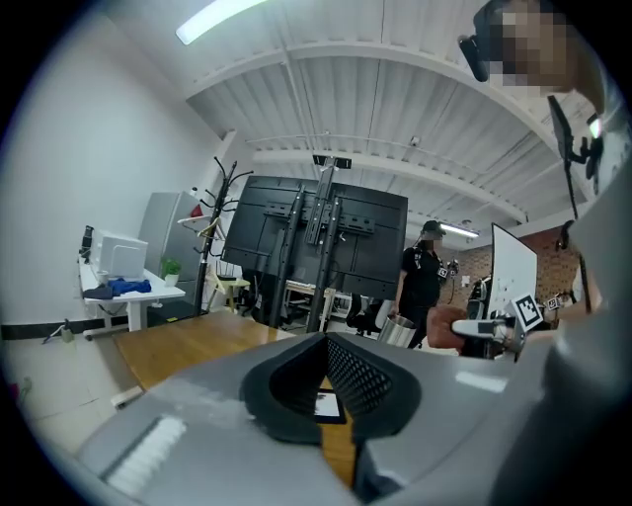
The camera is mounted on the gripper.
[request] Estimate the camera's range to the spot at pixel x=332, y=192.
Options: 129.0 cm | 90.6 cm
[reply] 90.6 cm
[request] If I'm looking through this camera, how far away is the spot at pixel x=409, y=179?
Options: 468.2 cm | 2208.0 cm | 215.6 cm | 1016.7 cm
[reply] 215.6 cm
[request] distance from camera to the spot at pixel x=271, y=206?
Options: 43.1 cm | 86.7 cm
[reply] 86.7 cm
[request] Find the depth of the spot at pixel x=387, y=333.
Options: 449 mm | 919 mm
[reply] 919 mm
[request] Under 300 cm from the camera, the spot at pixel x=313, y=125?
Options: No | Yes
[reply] Yes
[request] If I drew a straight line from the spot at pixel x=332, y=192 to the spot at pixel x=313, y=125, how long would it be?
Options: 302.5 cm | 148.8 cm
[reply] 148.8 cm
